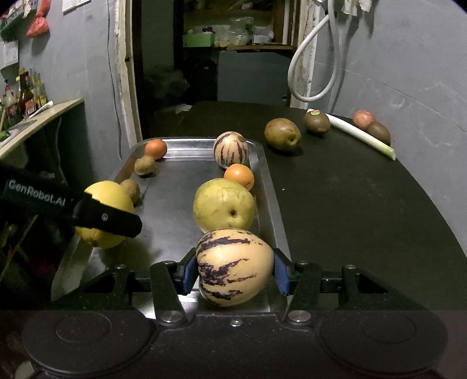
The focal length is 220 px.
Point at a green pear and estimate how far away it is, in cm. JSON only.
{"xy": [223, 205], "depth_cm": 17.1}
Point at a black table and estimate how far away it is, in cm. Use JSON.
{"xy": [350, 204], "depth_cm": 26.0}
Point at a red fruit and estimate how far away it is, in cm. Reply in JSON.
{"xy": [363, 117], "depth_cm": 45.3}
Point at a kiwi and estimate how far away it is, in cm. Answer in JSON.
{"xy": [316, 122], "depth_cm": 40.0}
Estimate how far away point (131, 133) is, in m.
0.904
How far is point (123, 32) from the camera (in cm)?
59.9
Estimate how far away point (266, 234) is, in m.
0.210
